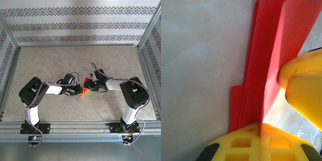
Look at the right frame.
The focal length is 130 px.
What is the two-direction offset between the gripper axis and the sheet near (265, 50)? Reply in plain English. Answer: That's 0 cm right and 5 cm up.
